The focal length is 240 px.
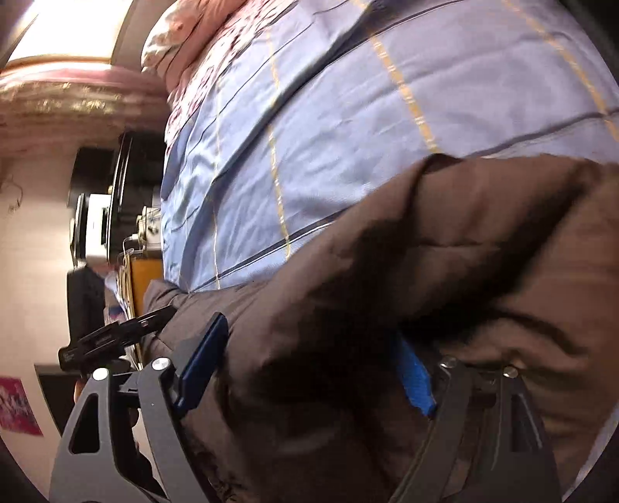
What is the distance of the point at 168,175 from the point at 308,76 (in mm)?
550

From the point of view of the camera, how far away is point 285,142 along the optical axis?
0.749ft

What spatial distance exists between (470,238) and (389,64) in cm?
16.7

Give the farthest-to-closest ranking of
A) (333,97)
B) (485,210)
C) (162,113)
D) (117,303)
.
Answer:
(117,303), (162,113), (333,97), (485,210)

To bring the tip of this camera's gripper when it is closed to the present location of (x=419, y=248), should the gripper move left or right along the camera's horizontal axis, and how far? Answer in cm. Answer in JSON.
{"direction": "right", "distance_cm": 4.7}

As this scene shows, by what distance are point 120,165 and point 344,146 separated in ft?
5.245

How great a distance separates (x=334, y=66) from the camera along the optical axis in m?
0.183

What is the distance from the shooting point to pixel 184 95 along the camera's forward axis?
0.599 metres

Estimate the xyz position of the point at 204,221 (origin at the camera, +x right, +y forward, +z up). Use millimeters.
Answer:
(-167, 360, 50)

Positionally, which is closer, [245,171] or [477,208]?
[477,208]

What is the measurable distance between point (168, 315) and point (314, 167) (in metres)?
0.206

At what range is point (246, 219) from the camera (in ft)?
0.899

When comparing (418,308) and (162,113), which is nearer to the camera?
(418,308)

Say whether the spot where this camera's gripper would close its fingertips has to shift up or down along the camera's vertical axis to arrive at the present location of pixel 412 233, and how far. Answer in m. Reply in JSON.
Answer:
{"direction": "up", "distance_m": 0.044}

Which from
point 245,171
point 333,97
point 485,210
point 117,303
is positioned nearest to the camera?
point 485,210

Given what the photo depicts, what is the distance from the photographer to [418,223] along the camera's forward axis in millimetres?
92

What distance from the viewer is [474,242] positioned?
0.079 metres

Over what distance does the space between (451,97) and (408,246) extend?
0.396 ft

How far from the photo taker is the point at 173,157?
0.540 metres

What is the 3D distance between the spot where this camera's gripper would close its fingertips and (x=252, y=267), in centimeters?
15.0

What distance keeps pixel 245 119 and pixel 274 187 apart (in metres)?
0.137

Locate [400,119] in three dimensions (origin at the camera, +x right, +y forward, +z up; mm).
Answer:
(68, 145, 97)

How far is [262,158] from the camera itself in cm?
25.5

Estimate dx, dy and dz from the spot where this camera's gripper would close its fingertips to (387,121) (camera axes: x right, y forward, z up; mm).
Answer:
(59, 23, 135)

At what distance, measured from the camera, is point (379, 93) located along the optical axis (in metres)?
0.155

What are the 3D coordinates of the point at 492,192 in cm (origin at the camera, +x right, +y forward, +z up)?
(7.4, 7.2, 2.4)

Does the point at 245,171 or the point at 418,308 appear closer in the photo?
the point at 418,308
